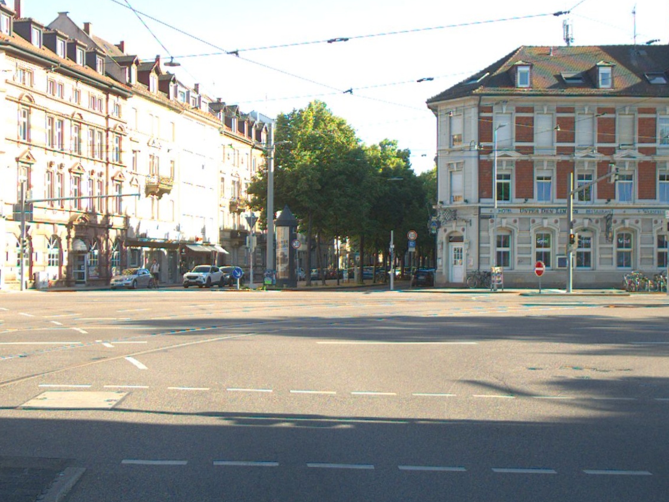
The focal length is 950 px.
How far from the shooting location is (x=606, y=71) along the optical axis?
5943cm

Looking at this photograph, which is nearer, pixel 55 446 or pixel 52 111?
pixel 55 446

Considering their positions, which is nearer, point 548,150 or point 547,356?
point 547,356

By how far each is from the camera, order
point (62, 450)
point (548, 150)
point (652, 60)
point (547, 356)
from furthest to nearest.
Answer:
point (652, 60) > point (548, 150) > point (547, 356) > point (62, 450)

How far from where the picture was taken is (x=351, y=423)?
28.6 feet

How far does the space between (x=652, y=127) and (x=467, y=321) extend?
4127 cm

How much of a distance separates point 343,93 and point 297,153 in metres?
43.9

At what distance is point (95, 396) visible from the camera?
981 cm

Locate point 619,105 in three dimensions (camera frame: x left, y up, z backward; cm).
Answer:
(-1737, 847, -5931)

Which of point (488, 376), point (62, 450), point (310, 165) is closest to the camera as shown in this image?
point (62, 450)

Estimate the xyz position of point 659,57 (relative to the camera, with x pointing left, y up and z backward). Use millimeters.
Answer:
(-21076, 11959, -63294)

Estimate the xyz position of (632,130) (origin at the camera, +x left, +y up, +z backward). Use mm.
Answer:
(-18206, 6998, -59451)

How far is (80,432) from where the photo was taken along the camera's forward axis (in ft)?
25.8

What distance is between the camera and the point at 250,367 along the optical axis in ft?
42.4

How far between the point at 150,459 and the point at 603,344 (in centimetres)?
1200

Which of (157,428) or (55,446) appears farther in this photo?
(157,428)

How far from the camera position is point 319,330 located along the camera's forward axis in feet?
62.9

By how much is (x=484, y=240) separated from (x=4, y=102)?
3059 cm

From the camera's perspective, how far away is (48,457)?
6.96m

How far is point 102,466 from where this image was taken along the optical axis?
6766 mm

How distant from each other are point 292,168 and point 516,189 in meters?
16.7

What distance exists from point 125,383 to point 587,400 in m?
5.22

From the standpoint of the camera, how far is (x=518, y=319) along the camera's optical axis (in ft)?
76.8
